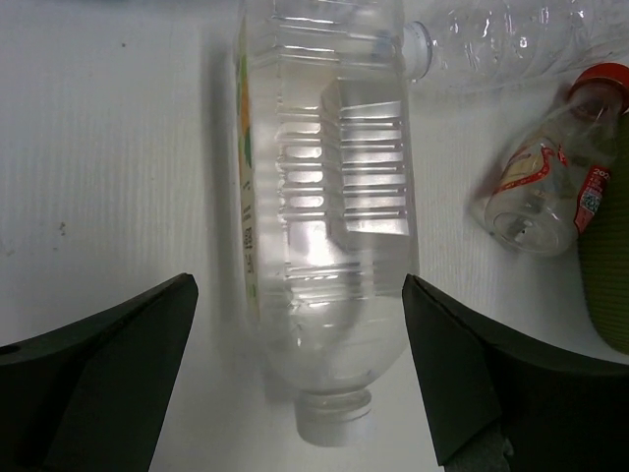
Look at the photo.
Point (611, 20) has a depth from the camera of 12.4 inches.
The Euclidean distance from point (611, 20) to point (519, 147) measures 6.2 inches.
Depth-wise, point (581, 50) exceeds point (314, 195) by 5.1 inches.
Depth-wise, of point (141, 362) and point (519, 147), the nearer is point (141, 362).
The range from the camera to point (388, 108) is 7.1 inches.
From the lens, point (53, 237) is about 8.1 inches away.
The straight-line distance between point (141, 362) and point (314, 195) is 3.8 inches.
